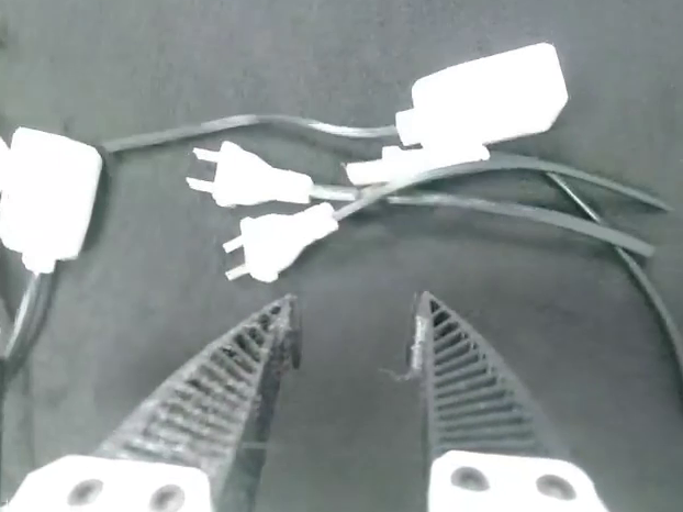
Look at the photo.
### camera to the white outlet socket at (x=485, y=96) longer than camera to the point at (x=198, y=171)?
no

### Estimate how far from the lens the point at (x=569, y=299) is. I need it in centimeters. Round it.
approx. 19 cm

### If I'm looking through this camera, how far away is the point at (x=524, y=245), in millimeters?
approx. 189 mm

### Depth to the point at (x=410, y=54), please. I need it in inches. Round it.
approx. 8 in

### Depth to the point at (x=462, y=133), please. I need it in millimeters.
approx. 174 mm

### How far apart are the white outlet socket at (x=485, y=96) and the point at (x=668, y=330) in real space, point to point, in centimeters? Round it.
approx. 10 cm

